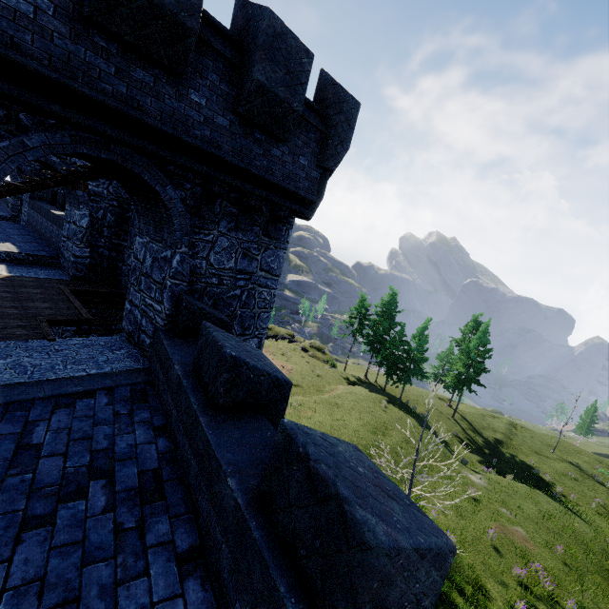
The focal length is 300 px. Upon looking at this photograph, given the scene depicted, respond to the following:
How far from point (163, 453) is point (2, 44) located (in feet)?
19.1

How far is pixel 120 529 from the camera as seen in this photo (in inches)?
137

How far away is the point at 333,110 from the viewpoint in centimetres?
793

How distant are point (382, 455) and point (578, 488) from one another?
940 inches

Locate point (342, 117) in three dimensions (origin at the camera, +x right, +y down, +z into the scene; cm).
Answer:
(98, -489, 797)

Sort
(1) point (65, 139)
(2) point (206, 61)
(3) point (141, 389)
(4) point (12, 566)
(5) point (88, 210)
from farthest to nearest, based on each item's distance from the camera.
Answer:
(5) point (88, 210), (3) point (141, 389), (2) point (206, 61), (1) point (65, 139), (4) point (12, 566)

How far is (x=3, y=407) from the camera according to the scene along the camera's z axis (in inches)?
188

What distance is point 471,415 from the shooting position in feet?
136

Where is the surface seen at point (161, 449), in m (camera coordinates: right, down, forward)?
(-2.25, 2.28, 4.79)

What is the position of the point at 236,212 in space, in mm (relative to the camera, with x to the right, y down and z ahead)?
(-1661, -2242, 7434)

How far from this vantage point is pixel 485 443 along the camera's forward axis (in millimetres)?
35406

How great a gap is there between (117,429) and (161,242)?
400cm

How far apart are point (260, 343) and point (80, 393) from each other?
187 inches

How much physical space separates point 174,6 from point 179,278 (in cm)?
448

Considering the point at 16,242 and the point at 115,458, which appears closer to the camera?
the point at 115,458

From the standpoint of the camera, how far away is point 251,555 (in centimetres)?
268

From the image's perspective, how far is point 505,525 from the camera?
65.0 ft

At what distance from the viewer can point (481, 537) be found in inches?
706

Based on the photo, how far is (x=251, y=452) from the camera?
146 inches

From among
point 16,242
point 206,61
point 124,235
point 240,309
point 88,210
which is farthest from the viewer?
point 16,242

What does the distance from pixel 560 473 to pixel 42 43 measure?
47.6 m

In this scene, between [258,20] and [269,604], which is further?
[258,20]

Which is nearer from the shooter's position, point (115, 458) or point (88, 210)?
point (115, 458)
